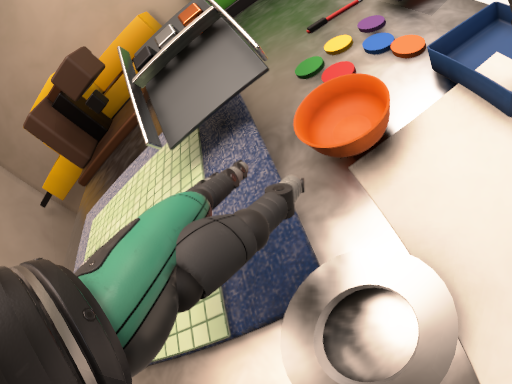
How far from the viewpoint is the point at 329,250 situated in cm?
22.9

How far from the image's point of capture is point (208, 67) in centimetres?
39.0

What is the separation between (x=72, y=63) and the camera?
0.73 m

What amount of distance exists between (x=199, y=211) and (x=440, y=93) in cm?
28.6

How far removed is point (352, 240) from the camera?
0.724 ft

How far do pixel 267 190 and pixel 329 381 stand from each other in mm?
140

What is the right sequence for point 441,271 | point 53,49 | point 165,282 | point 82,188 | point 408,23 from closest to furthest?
point 165,282 → point 441,271 → point 408,23 → point 53,49 → point 82,188

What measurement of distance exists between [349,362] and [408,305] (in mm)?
64

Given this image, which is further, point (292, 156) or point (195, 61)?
point (195, 61)

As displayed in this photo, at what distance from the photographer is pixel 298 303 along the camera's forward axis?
0.18 meters

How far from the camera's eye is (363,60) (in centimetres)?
33.5

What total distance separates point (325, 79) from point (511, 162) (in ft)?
0.90

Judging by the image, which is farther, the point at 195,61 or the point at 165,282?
the point at 195,61

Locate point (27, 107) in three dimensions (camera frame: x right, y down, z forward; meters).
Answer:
(-1.790, -0.662, 1.410)

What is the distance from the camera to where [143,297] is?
7.1cm

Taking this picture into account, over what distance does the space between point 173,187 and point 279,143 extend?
20.0 centimetres

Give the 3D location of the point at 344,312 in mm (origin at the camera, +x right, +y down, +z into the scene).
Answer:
(73, 99, 191)

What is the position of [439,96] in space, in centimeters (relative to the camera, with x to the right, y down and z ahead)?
(20.6, -10.7, 22.9)

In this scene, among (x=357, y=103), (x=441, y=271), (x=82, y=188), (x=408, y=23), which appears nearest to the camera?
(x=441, y=271)

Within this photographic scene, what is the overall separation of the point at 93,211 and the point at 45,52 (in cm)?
149.3

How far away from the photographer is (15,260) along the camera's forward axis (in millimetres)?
1402

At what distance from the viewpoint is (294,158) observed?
31.8 cm

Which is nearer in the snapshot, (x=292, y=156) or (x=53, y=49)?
(x=292, y=156)
